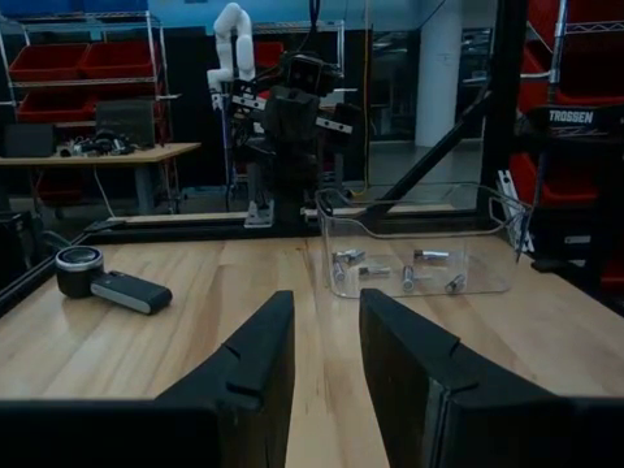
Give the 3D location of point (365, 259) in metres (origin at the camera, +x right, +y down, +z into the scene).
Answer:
(0.081, 0.039, 0.649)

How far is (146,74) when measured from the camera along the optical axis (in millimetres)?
3300

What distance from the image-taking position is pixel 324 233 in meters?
0.725

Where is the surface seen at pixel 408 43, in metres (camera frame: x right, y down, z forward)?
(1.048, -2.080, 4.681)

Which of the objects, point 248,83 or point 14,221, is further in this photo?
point 14,221

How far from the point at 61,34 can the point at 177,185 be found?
1630 mm

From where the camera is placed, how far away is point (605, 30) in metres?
1.411

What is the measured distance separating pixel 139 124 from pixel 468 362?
3.416 metres

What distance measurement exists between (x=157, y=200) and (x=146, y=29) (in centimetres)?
150.1

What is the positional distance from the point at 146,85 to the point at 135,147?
878 millimetres

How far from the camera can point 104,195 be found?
277.7 cm

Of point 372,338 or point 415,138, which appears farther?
point 415,138

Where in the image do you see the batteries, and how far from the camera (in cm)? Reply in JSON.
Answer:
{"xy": [407, 273], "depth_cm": 59.2}

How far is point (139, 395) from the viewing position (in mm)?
355

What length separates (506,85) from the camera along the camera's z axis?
692 mm

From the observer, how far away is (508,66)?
68.2 cm

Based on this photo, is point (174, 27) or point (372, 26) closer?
point (174, 27)

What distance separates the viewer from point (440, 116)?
16.051 ft
